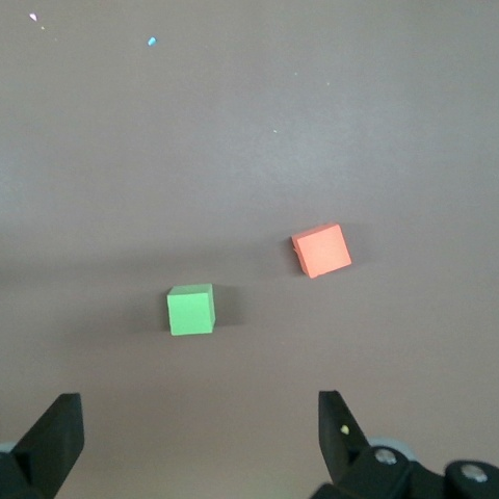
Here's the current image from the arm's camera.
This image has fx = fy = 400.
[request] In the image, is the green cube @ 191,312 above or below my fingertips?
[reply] Above
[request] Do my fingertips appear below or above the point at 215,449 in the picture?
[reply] Above
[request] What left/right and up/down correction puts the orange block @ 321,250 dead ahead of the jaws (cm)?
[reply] Right by 14.5 centimetres, up by 1.5 centimetres
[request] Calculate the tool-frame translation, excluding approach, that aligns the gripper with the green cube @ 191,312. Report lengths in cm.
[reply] Left by 3.7 centimetres, down by 7.6 centimetres
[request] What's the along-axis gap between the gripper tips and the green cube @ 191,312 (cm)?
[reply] 40.8 centimetres
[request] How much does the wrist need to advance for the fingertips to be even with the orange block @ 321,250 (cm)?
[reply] 39.9 centimetres
